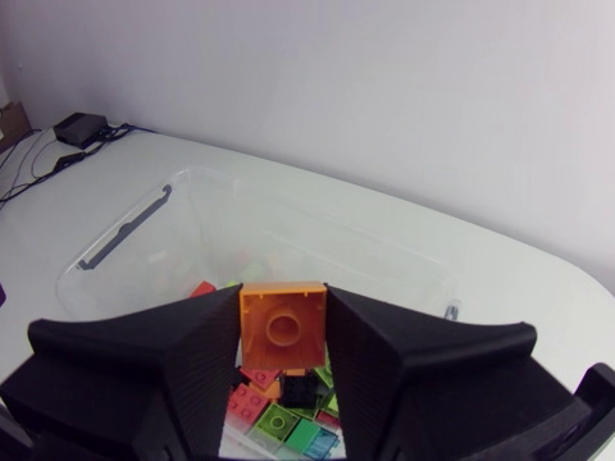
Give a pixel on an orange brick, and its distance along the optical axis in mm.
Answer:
[282,325], 100 mm

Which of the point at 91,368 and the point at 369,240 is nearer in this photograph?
the point at 91,368

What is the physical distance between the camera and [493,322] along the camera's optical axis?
0.348 metres

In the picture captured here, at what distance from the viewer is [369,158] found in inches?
19.97

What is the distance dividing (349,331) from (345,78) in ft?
1.428

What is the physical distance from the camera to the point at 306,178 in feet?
1.821

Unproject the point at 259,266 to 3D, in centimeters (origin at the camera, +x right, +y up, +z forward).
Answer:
(-5.2, -4.0, 31.1)

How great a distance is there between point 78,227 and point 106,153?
0.286 meters

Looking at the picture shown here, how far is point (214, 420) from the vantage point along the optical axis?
6.5 centimetres

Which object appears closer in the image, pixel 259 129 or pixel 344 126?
pixel 344 126

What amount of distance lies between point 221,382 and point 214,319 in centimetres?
2.1

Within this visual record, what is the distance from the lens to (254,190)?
0.825ft

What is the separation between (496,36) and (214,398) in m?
0.457

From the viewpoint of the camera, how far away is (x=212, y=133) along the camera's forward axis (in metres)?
0.620

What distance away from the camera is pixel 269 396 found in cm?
25.4

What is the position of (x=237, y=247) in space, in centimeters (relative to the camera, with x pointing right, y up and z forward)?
(-7.6, -1.9, 31.0)

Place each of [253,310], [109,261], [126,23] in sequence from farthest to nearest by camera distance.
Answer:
[126,23]
[109,261]
[253,310]

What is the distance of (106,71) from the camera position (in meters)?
0.592
